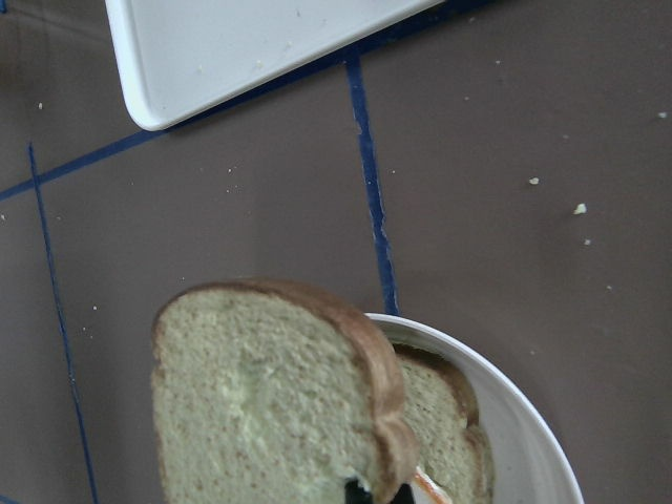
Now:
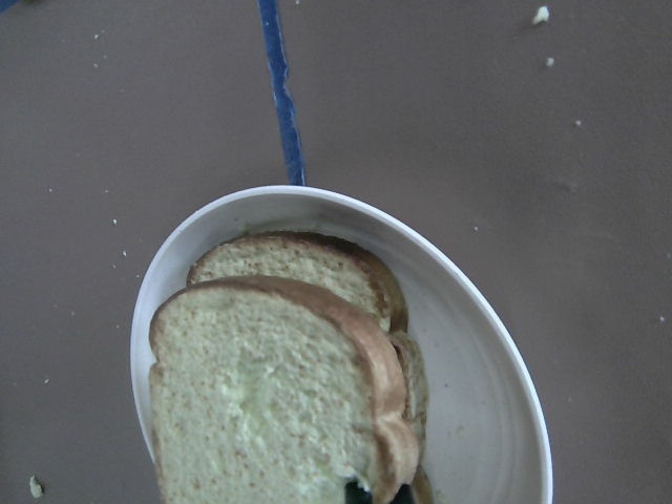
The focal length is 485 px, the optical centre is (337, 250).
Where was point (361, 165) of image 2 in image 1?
[442, 295]
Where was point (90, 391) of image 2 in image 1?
hidden
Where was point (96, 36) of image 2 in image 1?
[229, 170]
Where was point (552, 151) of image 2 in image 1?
[590, 305]
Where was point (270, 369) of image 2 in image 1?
moved
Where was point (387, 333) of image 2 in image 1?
[464, 430]
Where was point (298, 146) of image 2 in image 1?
[392, 274]
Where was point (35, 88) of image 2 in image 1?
[175, 202]
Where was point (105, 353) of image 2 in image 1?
hidden
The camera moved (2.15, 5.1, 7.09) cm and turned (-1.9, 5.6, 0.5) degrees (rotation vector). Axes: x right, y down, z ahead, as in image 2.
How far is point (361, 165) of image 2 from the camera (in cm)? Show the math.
Same point in image 1: (442, 295)
Lens distortion: small
Corrected for the turn = (442, 295) rotated by (1.9, -5.6, -0.5) degrees = (393, 278)
Shift in y = 278 - 165 = 113 px
Pixels from centre = 278 - 250 = 28 px
Depth = (focal length * move down - pixels from centre * move ahead) / shift = (485 * 5.1 - 28 * 7.09) / 113 = (2473.5 - 198.52) / 113 = 2274.98 / 113 = 20.1 cm
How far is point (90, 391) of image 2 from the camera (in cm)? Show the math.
Same point in image 1: hidden, so can't triangulate
Depth by eye ~ 32.9 cm
